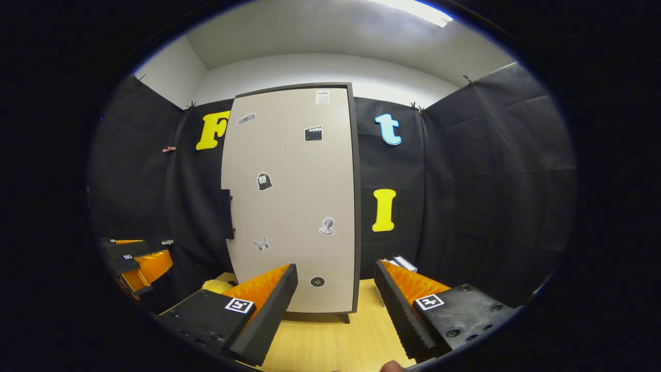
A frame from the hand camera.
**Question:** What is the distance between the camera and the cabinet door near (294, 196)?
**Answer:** 0.381 m

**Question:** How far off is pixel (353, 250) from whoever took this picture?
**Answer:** 0.391 m

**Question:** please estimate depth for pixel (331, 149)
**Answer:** 0.394 m

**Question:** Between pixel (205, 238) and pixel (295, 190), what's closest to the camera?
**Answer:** pixel (295, 190)

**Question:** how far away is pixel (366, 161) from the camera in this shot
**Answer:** 1.033 m

